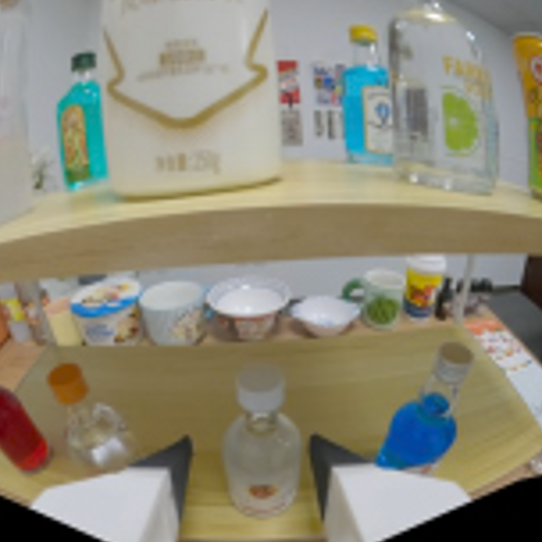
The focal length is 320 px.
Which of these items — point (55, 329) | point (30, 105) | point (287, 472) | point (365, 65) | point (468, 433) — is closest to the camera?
point (287, 472)

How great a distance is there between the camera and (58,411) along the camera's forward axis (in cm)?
20.0

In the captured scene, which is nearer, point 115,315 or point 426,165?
point 426,165

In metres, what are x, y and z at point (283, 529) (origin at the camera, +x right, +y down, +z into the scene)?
(0.011, 0.141, 0.127)

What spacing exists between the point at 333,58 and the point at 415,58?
197.5 cm

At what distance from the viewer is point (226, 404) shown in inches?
8.81

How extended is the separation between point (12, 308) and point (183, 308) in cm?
41.8

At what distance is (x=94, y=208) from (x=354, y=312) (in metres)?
0.552

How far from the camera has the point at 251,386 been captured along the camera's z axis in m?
0.109

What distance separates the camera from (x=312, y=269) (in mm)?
2059

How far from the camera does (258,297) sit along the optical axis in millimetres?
592

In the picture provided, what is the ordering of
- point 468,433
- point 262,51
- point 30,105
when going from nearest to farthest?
1. point 262,51
2. point 468,433
3. point 30,105

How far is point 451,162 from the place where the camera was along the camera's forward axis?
7.6 cm

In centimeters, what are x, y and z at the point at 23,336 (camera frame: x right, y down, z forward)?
(-56.3, 14.3, 53.3)

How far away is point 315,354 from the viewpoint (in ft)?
0.919

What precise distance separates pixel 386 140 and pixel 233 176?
13.1 cm

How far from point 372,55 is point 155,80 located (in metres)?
0.162

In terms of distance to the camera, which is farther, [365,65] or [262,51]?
[365,65]

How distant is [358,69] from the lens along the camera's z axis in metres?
0.155

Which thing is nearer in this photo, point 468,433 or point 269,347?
point 468,433

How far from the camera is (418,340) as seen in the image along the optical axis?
290mm

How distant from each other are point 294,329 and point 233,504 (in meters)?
0.461

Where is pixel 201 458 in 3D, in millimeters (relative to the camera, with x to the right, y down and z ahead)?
(-44, 123, 175)
